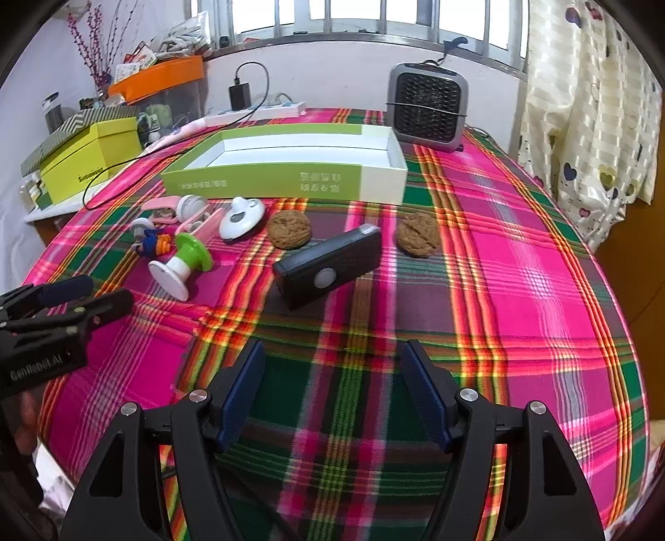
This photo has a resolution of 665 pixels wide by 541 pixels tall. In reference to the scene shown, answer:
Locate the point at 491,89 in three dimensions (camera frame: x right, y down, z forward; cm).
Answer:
(42.4, -50.1, 43.3)

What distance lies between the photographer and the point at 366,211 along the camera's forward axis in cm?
20.3

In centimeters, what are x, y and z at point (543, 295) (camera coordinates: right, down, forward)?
(15.9, 1.2, 14.3)

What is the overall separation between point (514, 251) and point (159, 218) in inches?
12.72

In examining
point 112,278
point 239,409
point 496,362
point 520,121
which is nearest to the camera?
point 239,409

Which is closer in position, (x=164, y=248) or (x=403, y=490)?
(x=403, y=490)

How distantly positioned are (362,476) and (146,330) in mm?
146

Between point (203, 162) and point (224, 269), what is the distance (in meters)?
0.209

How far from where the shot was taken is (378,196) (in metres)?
0.208

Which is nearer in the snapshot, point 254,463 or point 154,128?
point 254,463

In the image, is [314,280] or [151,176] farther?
[151,176]

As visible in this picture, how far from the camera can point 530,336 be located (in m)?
0.122

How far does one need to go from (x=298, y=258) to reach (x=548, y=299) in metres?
0.183

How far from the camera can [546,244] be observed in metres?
0.184

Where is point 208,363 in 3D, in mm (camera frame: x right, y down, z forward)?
(-64, 44, 117)

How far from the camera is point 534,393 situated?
9.7cm

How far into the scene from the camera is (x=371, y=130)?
286mm

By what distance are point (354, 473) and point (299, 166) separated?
0.207m

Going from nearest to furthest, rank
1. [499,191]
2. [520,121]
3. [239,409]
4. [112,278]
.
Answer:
[239,409]
[112,278]
[499,191]
[520,121]

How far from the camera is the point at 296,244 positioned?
0.168 m

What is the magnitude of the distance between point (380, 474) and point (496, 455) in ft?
0.193

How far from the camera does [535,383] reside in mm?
101

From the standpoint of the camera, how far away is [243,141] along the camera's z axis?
0.308 meters
